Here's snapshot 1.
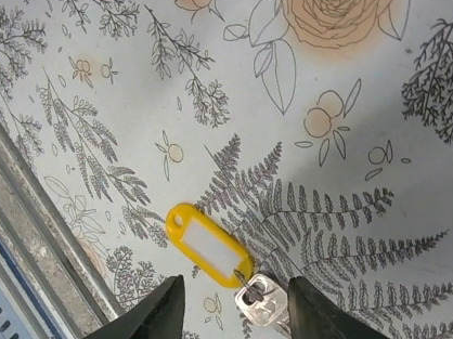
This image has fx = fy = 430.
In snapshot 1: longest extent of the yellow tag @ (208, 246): 0.049 metres
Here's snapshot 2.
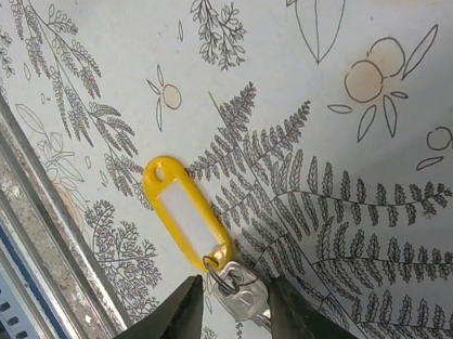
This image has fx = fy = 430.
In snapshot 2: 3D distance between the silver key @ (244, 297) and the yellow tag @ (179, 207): 0.042 metres
